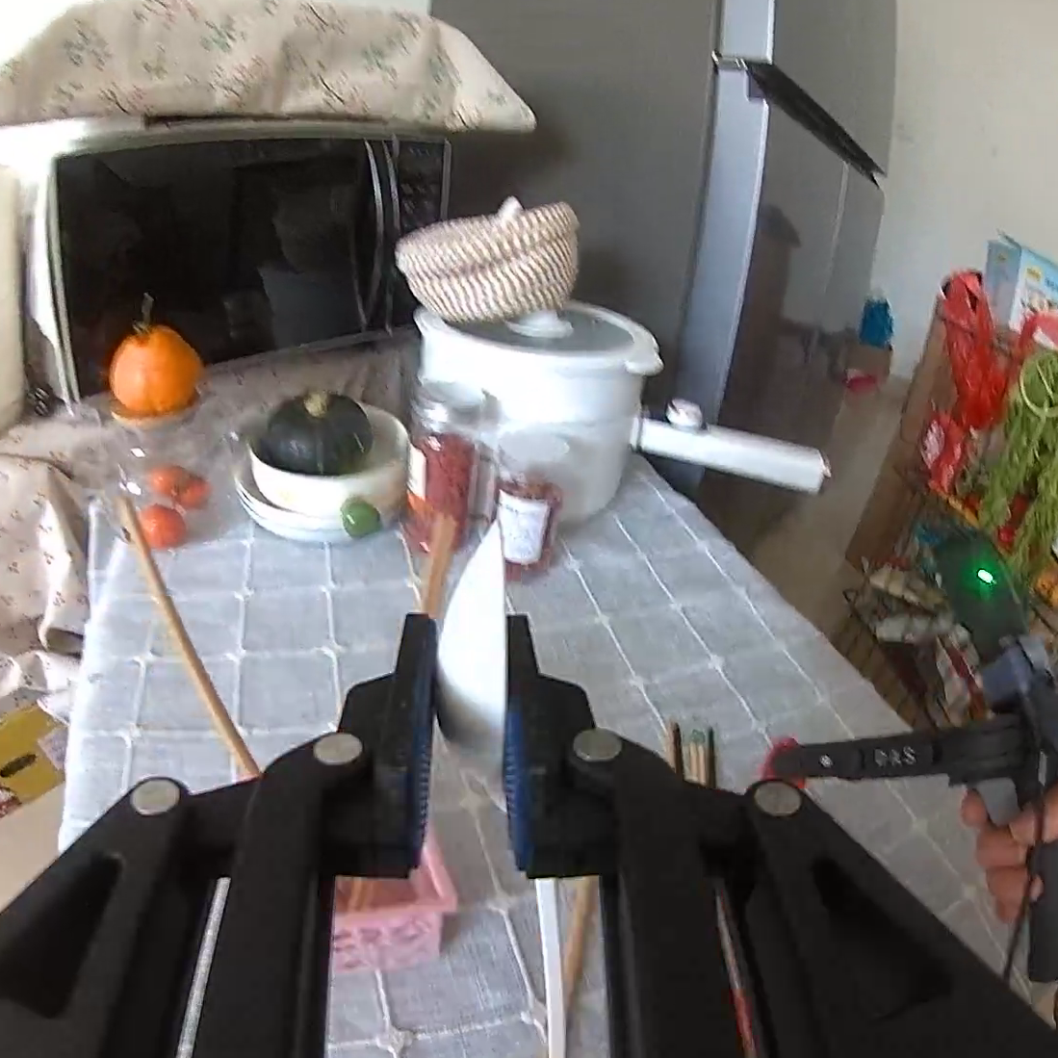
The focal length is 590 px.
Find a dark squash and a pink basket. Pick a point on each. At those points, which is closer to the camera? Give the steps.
Dark squash: pixel (316, 433), depth ≈ 50.5 cm
Pink basket: pixel (396, 933), depth ≈ 19.0 cm
Compare the depths: 19.0 < 50.5
Closer to the camera: pink basket
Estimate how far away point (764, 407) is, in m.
0.79
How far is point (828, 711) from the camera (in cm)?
36.9
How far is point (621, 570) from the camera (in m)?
0.52
